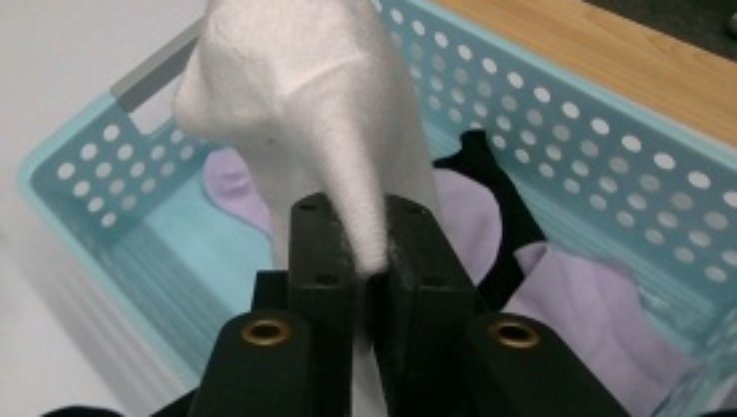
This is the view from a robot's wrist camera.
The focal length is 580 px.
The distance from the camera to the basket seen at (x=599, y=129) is 27 cm.
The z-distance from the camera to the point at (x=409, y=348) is 8 cm.
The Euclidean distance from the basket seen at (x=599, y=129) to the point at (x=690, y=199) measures 5 cm.
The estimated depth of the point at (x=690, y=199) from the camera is 26 cm.
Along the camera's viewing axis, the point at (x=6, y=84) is 41 cm out.
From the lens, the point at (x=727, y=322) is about 27 cm away.
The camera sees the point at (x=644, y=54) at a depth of 41 cm.
